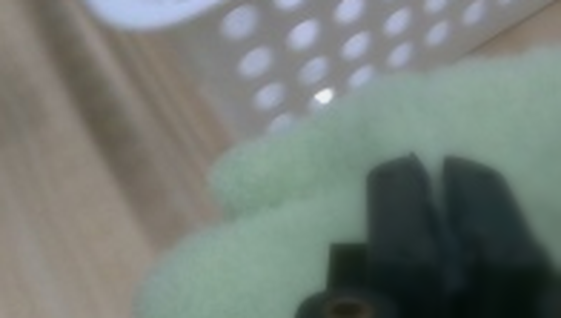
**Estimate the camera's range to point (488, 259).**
~2.8 in

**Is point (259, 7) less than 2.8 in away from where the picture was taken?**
No

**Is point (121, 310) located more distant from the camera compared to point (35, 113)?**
No

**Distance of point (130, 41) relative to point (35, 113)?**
~1.8 in

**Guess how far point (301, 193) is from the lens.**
~4.4 in

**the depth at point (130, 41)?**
~10.4 in

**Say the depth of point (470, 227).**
~3.1 in

